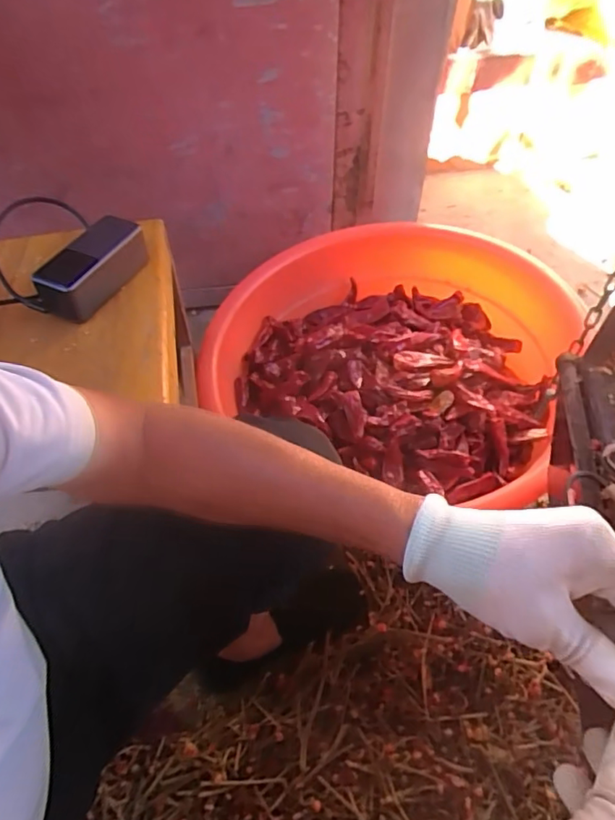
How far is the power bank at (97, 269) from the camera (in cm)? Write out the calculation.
Edges: (43, 309), (141, 228)
True size ≈ 13.7 cm
Size in the image = √((141 - 43)² + (309 - 228)²) = 127 px
Focal length ≈ 550 px
Distance = focal length × true size / size in the image = 550 × 13.7 / 127 = 59.3 cm
